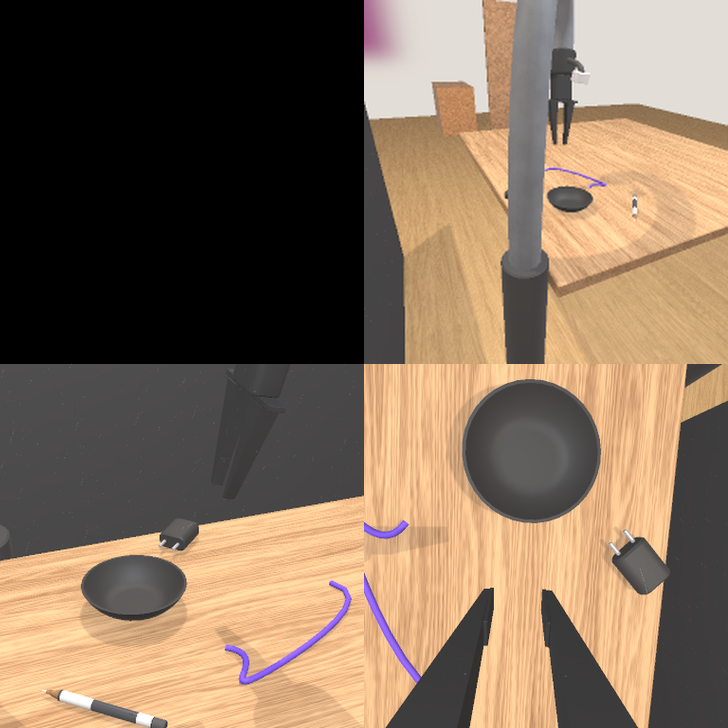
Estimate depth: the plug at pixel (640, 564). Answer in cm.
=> Around 30.5cm.
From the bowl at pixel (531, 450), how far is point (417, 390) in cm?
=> Around 11.6cm.
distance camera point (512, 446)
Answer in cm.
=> Around 28.9cm.
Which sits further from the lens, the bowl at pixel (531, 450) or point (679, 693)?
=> Point (679, 693).
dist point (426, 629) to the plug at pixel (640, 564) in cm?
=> Around 21.8cm.
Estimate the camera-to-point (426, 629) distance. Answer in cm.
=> Around 29.8cm.
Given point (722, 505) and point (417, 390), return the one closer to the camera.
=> Point (417, 390).
